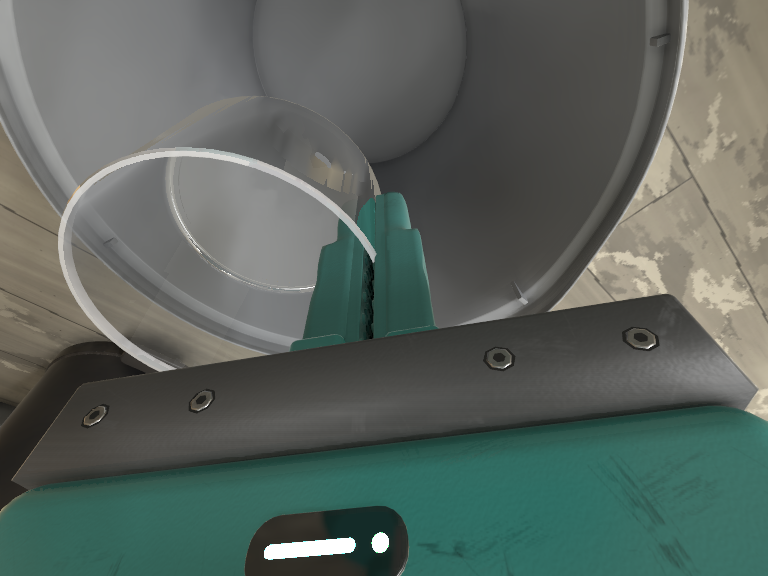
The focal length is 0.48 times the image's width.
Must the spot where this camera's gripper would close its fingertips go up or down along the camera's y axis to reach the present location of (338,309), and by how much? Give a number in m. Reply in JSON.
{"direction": "down", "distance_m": 0.033}

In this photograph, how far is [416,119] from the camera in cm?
40.4

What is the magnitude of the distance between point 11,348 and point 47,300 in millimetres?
156

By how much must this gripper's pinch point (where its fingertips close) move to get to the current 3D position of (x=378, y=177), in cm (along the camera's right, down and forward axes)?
(-0.3, -9.1, 26.1)

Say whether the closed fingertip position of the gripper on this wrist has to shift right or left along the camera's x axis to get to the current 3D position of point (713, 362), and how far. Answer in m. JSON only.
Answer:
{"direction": "right", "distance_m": 0.047}

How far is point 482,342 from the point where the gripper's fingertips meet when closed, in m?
0.097

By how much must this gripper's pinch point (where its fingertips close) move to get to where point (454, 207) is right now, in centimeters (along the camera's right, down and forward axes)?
(6.2, -4.0, 17.1)

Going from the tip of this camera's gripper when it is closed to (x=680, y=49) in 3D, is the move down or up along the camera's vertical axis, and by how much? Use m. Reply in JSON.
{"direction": "up", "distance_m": 0.060}

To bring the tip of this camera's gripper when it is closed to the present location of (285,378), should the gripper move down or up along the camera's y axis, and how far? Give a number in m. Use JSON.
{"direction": "down", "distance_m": 0.043}

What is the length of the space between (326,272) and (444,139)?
32.2cm

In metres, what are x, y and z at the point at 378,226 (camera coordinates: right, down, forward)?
(-0.002, -0.020, 0.125)

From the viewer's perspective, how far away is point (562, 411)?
5.1 centimetres

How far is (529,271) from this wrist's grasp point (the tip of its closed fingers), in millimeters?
125

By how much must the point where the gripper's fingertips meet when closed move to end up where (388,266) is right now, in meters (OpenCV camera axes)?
(0.004, 0.021, -0.044)

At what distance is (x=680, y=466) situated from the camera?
4.3 centimetres

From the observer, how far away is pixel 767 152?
0.435 meters

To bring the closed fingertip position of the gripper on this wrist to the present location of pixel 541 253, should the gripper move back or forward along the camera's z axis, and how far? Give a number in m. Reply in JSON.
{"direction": "forward", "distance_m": 0.078}

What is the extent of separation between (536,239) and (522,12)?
14.3 centimetres

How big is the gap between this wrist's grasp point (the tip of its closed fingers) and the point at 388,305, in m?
0.065

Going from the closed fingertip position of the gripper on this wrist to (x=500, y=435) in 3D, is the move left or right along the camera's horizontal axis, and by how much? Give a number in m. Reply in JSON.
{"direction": "right", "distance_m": 0.018}
